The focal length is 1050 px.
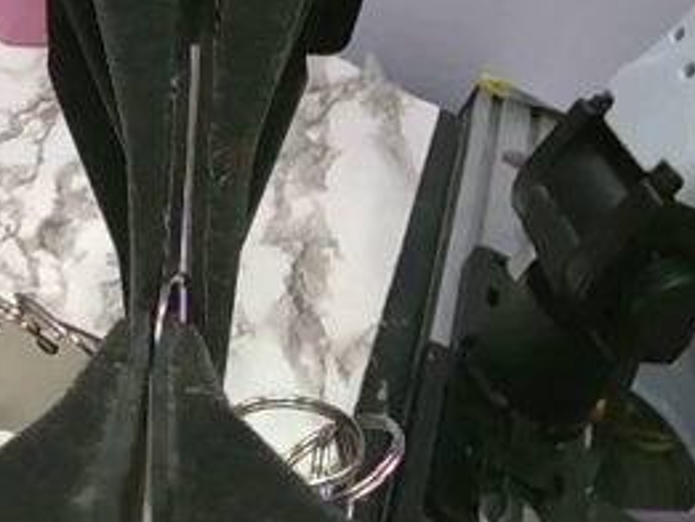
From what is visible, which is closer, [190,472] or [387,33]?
[190,472]

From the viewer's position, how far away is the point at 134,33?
0.14 m

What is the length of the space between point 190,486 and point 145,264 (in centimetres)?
7.2

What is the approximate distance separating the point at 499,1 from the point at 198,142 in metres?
0.60

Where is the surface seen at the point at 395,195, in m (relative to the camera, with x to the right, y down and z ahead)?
(0.026, -0.038, 0.611)

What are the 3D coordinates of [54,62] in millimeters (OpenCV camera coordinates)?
(-57, -38, 195)

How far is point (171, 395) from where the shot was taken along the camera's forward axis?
0.11 m

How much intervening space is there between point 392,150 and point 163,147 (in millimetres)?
503

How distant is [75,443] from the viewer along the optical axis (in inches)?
3.82

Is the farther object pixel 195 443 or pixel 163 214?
pixel 163 214

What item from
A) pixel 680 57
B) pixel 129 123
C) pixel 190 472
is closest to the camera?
pixel 190 472

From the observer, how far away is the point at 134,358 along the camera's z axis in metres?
0.13

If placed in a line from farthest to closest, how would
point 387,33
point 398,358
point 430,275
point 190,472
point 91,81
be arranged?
point 387,33
point 430,275
point 398,358
point 91,81
point 190,472

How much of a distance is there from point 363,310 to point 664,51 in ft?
0.62

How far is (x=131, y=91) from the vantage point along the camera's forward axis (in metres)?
0.15

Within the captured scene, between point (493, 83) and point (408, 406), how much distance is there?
0.34 metres

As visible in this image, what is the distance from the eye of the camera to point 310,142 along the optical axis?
0.61m

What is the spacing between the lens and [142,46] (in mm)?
145

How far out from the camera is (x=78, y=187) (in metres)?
0.49

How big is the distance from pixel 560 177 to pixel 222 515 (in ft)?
1.24

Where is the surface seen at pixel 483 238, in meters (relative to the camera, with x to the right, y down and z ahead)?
(0.076, -0.013, 0.616)

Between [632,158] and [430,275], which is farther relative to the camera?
[430,275]

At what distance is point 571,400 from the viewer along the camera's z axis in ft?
1.60
